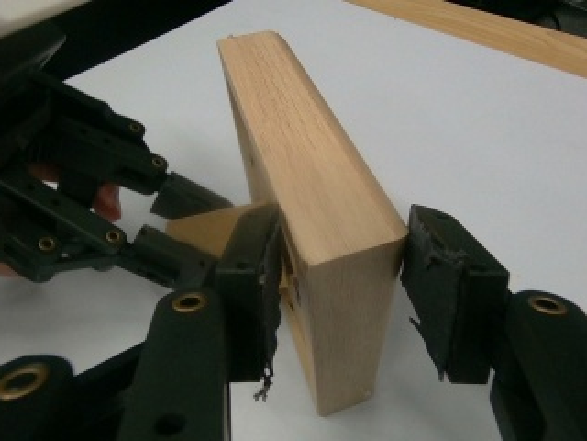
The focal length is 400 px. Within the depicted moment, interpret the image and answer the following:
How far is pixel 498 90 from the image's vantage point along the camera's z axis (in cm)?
30.8

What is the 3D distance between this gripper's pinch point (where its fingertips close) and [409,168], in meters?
0.18

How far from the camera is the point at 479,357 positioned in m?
0.07

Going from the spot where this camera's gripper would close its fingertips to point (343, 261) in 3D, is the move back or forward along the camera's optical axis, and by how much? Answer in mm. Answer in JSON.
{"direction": "back", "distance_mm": 24}

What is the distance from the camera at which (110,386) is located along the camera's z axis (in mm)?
65

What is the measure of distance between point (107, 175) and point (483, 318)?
0.17m

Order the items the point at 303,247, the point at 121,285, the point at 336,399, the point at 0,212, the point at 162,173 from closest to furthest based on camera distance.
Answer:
the point at 303,247 < the point at 0,212 < the point at 336,399 < the point at 162,173 < the point at 121,285

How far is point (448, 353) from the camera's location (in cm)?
7.6

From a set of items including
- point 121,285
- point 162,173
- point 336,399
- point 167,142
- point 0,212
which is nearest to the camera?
point 0,212

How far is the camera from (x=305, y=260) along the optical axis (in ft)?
0.29

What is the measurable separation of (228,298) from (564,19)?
74.12 inches

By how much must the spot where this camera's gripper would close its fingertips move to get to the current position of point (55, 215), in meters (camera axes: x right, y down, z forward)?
(-0.098, -0.008, 0.034)

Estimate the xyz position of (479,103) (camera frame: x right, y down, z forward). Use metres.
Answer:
(0.144, -0.090, 0.302)

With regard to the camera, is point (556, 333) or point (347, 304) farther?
point (347, 304)

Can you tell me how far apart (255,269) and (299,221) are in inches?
1.03

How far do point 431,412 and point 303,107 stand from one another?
142 millimetres

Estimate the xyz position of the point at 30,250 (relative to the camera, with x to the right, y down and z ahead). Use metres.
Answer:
(-0.089, 0.010, 0.136)

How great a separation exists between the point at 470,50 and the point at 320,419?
13.01 inches

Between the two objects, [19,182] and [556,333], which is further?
[19,182]

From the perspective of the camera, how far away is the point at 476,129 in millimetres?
284

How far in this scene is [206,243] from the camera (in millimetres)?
188

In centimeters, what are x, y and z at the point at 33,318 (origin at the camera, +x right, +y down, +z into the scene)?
(-15.4, 5.9, 24.0)

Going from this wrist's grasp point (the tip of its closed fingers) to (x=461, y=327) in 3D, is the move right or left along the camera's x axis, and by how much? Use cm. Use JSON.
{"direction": "right", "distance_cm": 1.9}

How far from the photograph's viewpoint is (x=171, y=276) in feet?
0.55

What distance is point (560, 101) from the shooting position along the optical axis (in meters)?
0.29

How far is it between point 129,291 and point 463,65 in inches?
12.46

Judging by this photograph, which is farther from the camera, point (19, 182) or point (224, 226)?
point (224, 226)
